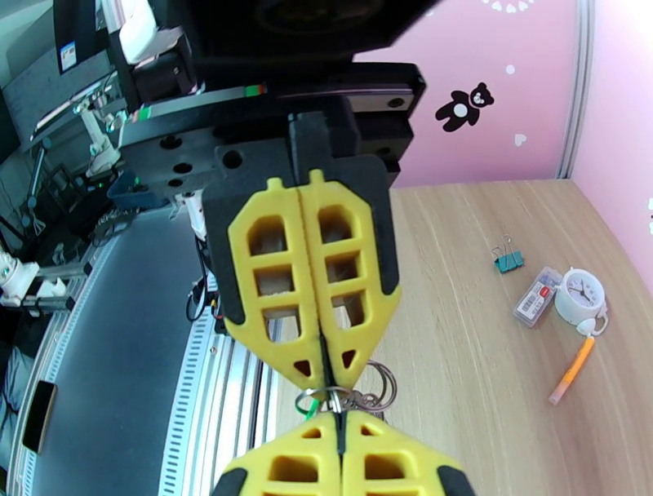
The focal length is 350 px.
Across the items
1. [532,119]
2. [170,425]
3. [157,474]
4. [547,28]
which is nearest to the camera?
[157,474]

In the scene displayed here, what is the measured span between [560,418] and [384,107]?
1.494ft

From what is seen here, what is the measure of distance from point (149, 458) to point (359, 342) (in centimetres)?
46.8

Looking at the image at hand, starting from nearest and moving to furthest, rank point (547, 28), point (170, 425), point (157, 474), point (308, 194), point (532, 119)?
1. point (308, 194)
2. point (157, 474)
3. point (170, 425)
4. point (547, 28)
5. point (532, 119)

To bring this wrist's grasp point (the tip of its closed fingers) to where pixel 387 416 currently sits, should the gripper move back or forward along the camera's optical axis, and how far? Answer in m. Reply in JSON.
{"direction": "forward", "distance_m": 0.309}

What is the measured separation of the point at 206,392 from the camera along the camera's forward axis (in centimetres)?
44.4

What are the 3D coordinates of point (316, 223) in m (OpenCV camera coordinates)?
(-0.006, -0.009, 0.091)

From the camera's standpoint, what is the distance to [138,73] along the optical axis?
28.9 centimetres

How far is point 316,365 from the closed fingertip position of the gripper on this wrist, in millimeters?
21

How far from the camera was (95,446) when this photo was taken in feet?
1.20

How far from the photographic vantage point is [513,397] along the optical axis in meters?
0.39

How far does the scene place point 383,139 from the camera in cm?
12.1

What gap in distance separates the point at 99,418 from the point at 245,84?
0.58 meters

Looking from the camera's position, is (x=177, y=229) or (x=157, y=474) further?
(x=177, y=229)

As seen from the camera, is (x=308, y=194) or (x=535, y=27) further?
(x=535, y=27)

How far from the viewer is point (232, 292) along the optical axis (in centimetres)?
8.7

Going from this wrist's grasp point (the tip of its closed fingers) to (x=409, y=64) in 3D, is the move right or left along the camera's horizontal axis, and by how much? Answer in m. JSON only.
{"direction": "right", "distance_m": 0.023}

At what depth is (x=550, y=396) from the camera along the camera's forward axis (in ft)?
1.21

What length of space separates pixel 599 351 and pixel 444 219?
0.40 meters

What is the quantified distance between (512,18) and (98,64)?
3232 mm

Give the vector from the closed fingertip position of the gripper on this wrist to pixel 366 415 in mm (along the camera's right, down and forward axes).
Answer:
(5, -7, -6)

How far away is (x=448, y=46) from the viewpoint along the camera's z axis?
596 millimetres

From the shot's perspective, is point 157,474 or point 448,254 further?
point 448,254

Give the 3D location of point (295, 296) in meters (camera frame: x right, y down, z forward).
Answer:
(-0.012, 0.010, 0.091)

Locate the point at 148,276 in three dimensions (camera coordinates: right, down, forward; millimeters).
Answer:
(-398, 40, 636)

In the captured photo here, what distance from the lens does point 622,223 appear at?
0.54 meters

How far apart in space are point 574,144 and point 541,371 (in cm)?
63.8
